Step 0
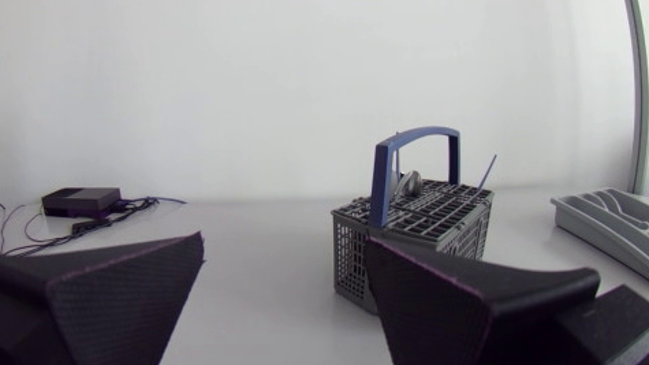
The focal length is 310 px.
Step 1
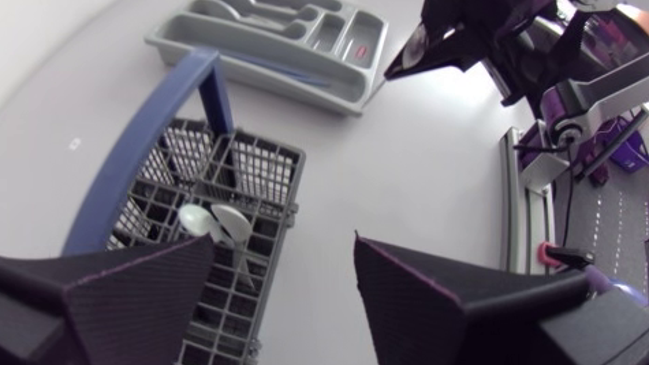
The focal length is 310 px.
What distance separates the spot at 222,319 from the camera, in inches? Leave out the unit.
7
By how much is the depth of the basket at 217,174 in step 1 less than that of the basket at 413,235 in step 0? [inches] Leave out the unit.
3
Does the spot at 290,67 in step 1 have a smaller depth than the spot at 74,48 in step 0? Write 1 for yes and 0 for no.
1
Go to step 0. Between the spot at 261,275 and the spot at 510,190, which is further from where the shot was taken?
spot at 510,190
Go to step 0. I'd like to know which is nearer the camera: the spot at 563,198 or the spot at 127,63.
spot at 563,198
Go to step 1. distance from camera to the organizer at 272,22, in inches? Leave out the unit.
21
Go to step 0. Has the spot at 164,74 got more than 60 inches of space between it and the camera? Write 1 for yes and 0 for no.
0
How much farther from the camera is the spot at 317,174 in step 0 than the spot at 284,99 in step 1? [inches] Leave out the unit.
15
